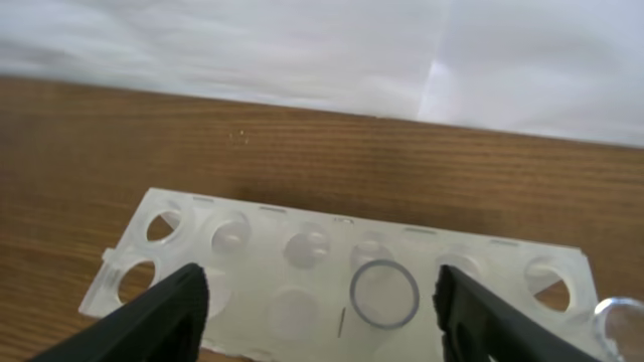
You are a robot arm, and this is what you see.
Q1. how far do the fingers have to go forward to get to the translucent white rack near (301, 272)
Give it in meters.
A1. roughly 0.021 metres

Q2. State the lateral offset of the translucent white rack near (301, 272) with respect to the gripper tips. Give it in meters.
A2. left 0.010 metres

